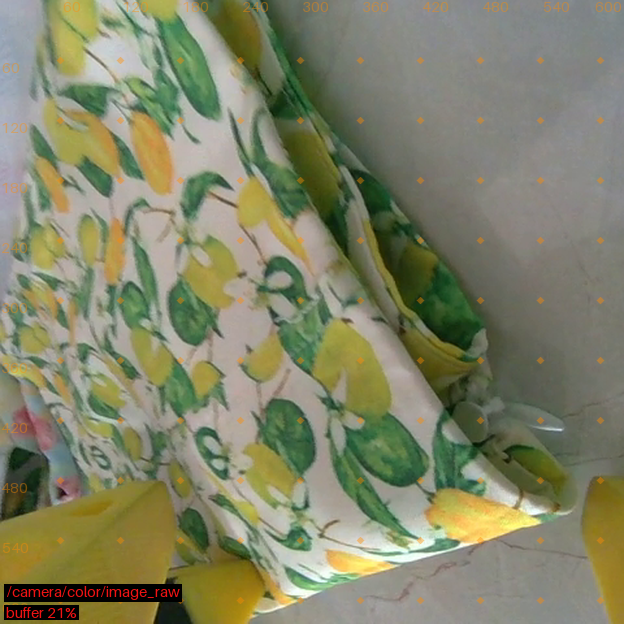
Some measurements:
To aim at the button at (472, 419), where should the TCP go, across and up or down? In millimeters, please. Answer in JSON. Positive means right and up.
{"right_mm": 19, "up_mm": 10}

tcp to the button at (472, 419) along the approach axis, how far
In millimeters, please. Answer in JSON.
{"estimate_mm": 12}

